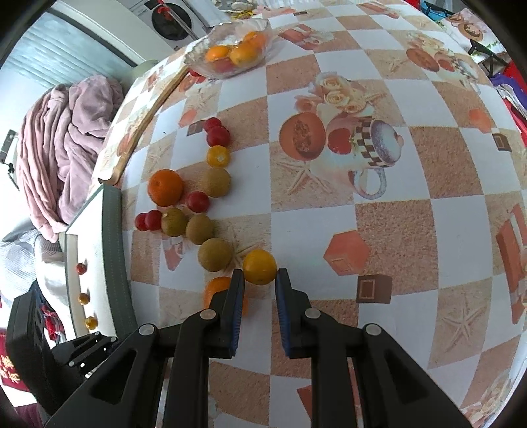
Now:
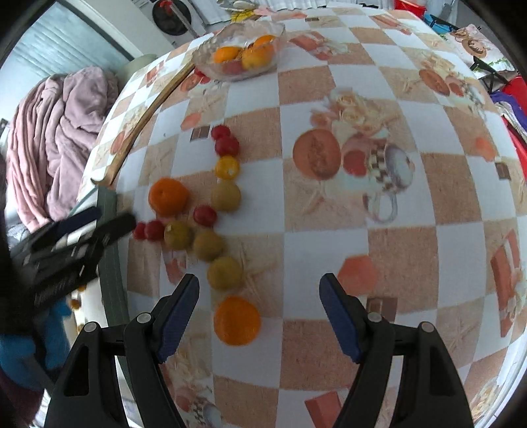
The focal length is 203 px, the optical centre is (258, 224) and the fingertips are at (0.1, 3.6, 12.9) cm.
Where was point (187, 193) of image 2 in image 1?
[183, 183]
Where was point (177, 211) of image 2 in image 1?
[174, 201]
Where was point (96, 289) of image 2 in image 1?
[102, 283]
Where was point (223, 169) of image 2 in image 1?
[213, 156]
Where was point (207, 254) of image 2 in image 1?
[198, 237]
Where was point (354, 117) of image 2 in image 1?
[338, 98]
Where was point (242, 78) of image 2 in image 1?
[234, 74]
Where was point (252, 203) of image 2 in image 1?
[241, 187]
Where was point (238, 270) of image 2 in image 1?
[227, 251]
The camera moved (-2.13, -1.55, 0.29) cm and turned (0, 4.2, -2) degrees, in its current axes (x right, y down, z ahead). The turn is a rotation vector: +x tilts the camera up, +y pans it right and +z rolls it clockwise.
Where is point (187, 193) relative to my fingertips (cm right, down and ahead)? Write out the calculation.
Match in image 1: (183, 183)
Lens distortion: too large to triangulate
Depth by eye ≈ 18.7 cm
Right of the camera ≈ -6.9 cm
Down from the camera ≈ -3.0 cm
From the fingertips = (right, down, depth) - fingertips = (-6.9, -3.0, 18.7) - (0.1, 3.6, 12.9) = (-7.0, -6.6, 5.8) cm
Between the fingers? no
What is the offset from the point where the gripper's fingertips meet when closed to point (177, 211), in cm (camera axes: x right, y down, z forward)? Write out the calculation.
Match in image 1: (174, 201)
Lens distortion: too large to triangulate
Depth by eye ≈ 18.1 cm
Right of the camera ≈ -7.7 cm
Down from the camera ≈ -1.2 cm
From the fingertips = (right, down, depth) - fingertips = (-7.7, -1.2, 18.1) - (0.1, 3.6, 12.9) = (-7.8, -4.8, 5.2) cm
Between the fingers? no
